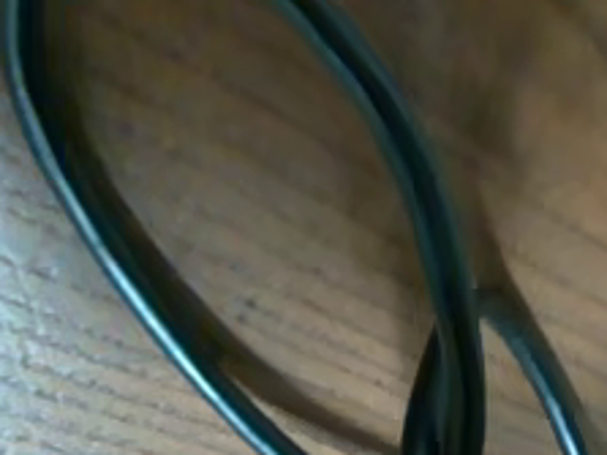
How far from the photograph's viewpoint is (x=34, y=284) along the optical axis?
112 millimetres

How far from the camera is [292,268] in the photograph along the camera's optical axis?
122mm

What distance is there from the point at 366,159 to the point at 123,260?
0.033m

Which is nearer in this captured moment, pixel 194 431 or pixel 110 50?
pixel 110 50

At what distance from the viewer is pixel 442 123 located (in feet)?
0.391

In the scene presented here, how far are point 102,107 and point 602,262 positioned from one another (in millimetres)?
80

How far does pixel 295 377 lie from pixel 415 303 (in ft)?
0.068

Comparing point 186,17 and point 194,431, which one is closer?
point 186,17

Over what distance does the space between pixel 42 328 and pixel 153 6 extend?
0.042 meters

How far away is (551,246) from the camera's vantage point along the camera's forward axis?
0.438 ft

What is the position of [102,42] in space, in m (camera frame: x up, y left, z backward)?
(0.020, 0.021, -0.102)

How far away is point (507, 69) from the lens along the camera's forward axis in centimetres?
11.8

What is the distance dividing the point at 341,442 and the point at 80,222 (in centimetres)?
5.6

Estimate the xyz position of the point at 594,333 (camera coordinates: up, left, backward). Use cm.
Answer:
(-1.8, -5.0, -14.5)

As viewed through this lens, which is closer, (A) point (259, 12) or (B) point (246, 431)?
(A) point (259, 12)

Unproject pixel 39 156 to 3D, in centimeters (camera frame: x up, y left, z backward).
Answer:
(0.7, 2.9, -10.4)

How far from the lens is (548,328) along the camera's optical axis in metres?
0.141

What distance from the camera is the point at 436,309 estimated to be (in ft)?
0.406

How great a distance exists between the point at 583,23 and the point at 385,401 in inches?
2.49

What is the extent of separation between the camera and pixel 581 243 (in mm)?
136

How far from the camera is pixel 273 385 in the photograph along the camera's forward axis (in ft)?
0.425
